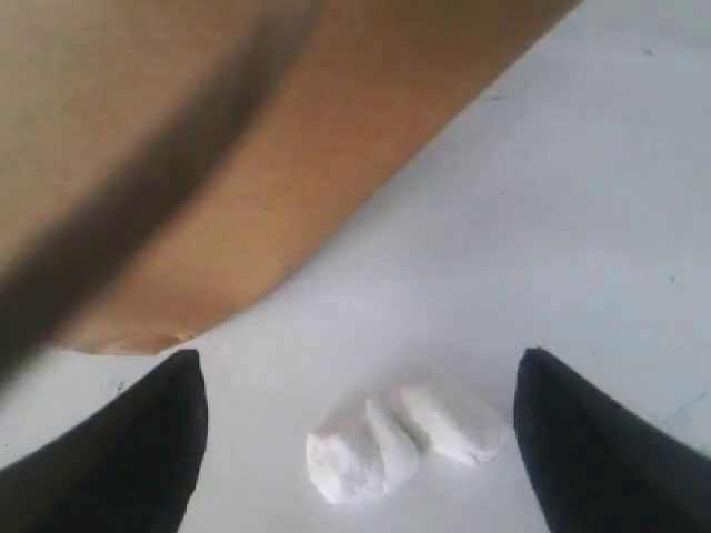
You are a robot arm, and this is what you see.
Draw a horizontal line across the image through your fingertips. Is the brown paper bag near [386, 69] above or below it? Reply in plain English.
In the image, the brown paper bag near [386, 69] is above the fingertips.
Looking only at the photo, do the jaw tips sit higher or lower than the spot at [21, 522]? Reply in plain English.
The jaw tips are higher in the photo.
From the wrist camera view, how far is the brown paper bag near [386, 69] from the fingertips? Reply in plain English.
Straight-line range from the fingertips to the brown paper bag: 6.6 cm.
